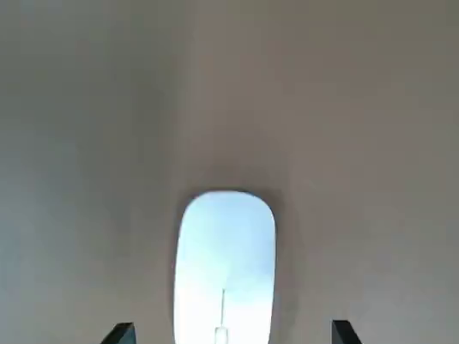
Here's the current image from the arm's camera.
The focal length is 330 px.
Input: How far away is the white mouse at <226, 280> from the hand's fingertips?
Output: 4.5 cm
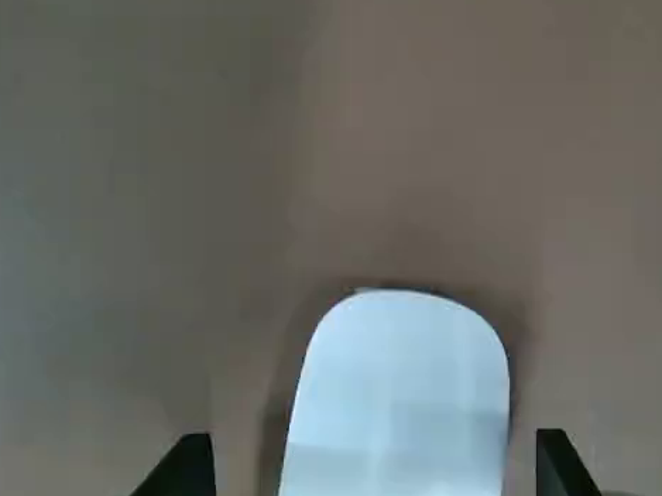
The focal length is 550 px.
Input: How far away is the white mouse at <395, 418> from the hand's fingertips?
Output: 1.7 cm
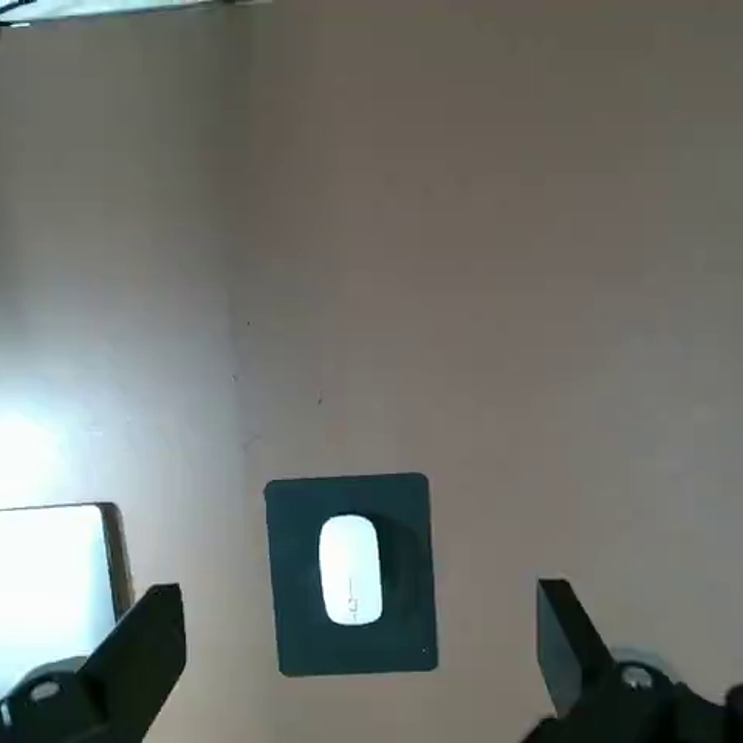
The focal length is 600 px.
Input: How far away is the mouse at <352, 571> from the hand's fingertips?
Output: 44.8 cm
